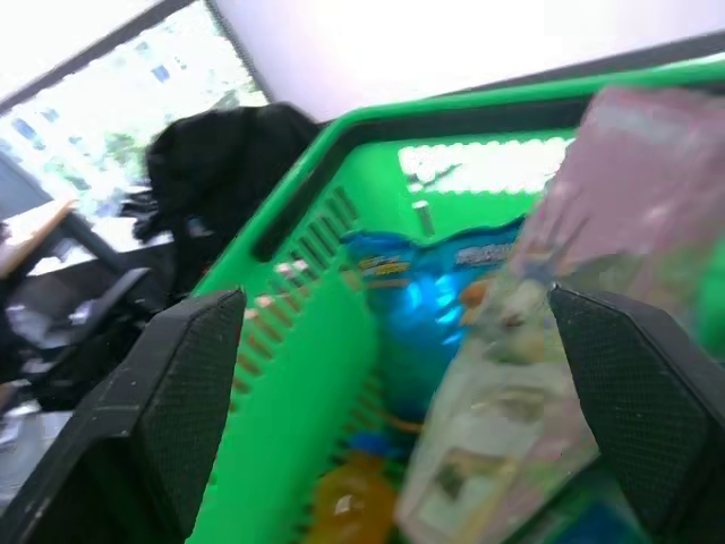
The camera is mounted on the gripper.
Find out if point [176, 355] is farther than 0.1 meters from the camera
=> No
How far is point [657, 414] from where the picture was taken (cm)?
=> ~6.8 centimeters
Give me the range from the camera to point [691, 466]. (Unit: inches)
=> ~2.5 inches
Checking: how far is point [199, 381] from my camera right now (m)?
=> ~0.075 meters
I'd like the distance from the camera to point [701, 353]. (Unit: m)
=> ~0.069 meters
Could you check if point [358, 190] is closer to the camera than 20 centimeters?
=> No
